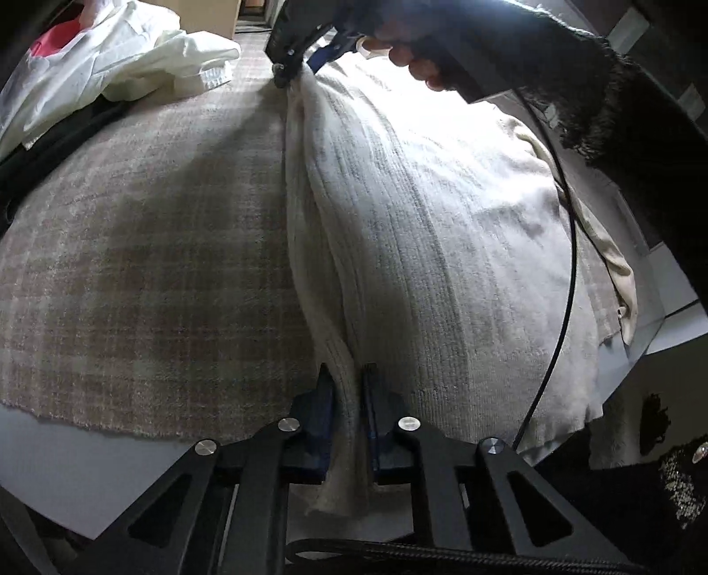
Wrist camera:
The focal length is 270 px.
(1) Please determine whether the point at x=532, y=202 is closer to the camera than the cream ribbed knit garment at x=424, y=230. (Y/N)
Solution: N
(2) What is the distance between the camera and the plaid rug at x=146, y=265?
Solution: 12.2 centimeters
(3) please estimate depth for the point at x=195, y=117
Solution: 17.1 centimeters
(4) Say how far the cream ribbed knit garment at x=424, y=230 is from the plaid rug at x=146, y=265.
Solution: 17.3 centimeters
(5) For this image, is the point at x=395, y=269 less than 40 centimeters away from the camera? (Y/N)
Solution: Y
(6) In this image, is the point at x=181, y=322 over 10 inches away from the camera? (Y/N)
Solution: N
